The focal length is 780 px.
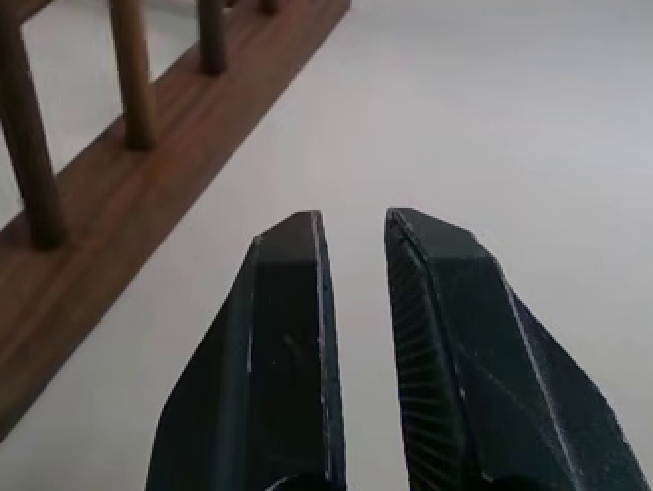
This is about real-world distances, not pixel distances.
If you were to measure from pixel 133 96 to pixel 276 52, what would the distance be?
0.065 meters

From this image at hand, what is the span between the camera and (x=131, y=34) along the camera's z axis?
0.171 meters

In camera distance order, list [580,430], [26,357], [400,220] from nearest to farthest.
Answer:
[580,430], [400,220], [26,357]

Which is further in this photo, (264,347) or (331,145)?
(331,145)

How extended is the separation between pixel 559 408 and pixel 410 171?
0.517 feet

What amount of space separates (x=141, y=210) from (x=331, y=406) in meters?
0.130

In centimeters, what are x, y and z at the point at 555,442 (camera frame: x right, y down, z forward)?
(1.8, 1.6, 6.6)

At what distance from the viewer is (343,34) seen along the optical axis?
27.1 centimetres

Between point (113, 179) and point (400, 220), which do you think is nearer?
point (400, 220)

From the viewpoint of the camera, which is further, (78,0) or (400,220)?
(78,0)

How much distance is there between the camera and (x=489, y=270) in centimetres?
8.2

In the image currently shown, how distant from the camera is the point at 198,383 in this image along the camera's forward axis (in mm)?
73

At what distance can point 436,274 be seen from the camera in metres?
0.081

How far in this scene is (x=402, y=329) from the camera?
9.1 cm

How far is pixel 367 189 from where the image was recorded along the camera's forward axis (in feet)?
0.714

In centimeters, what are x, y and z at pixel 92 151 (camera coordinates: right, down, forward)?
(-5.9, -2.4, 19.4)

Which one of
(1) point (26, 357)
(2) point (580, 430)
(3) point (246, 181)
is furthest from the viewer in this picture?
(3) point (246, 181)

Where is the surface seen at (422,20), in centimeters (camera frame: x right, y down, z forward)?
(3.5, -8.2, 28.0)

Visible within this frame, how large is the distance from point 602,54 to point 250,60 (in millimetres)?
126

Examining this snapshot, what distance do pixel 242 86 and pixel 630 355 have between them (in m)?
0.123

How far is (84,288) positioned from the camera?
6.74 inches

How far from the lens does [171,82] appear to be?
0.215 m

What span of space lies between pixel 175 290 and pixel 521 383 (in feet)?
0.428
